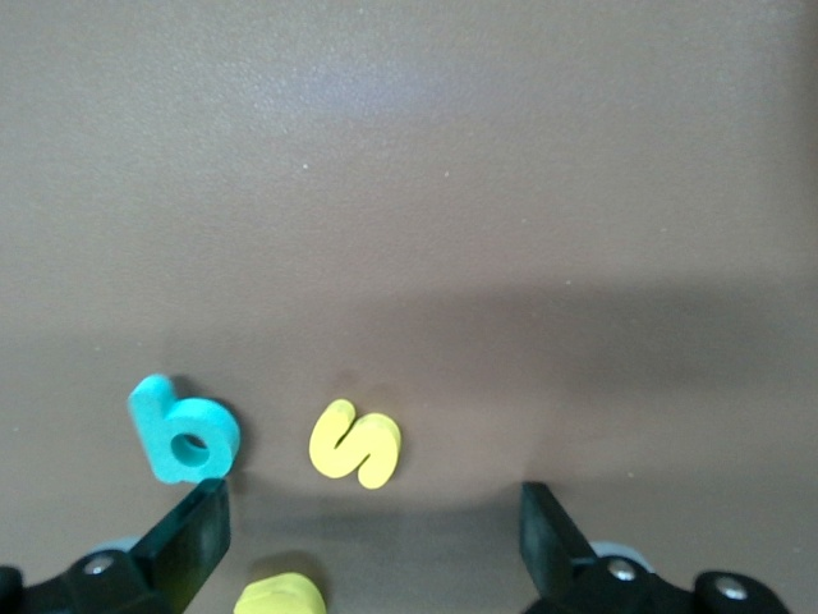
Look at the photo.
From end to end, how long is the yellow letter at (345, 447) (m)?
0.025 metres

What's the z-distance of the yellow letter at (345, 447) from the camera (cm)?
13.7 centimetres

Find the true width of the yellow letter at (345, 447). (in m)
0.017 metres

